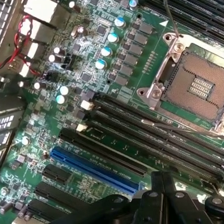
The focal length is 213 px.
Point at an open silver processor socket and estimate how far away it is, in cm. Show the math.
Pixel: (201, 86)
Edges: (183, 127), (221, 47)
Size in the image = sqrt((221 - 183)**2 + (127 - 47)**2) = 89 px
Real size ~ 8.2 cm
Depth = focal length * real size / size in the image = 213 * 8.2 / 89 = 19.6 cm
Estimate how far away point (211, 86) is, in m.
0.20
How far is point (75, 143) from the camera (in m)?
0.20
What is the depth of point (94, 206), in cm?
9.4
